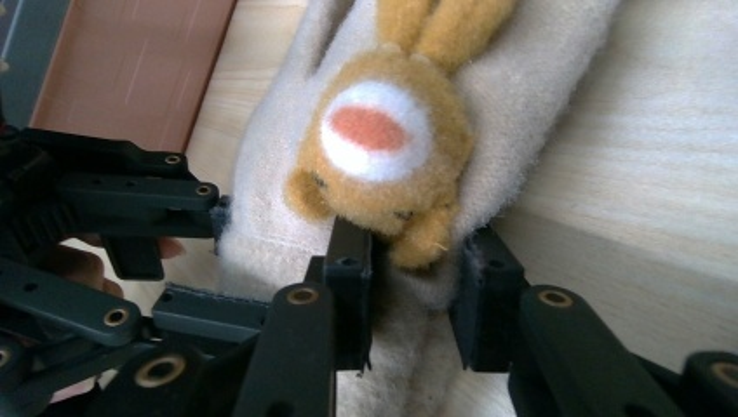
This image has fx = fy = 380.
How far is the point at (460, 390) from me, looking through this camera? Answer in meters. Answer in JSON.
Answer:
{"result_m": 0.102}
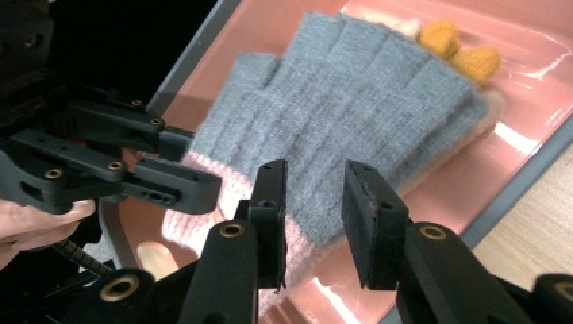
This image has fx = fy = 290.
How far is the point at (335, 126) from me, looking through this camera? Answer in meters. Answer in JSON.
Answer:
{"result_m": 0.145}
